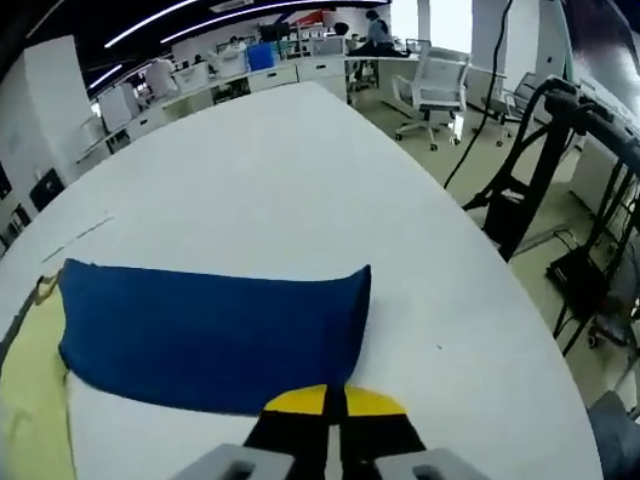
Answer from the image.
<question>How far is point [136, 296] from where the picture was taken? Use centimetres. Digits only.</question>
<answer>19.5</answer>
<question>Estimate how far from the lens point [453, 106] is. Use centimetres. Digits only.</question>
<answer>171.2</answer>
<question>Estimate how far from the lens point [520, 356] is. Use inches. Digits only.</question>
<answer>4.7</answer>
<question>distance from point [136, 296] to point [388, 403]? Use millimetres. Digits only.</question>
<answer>234</answer>
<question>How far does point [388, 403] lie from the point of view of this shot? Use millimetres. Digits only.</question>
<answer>84</answer>
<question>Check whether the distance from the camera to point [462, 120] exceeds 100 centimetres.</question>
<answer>Yes</answer>
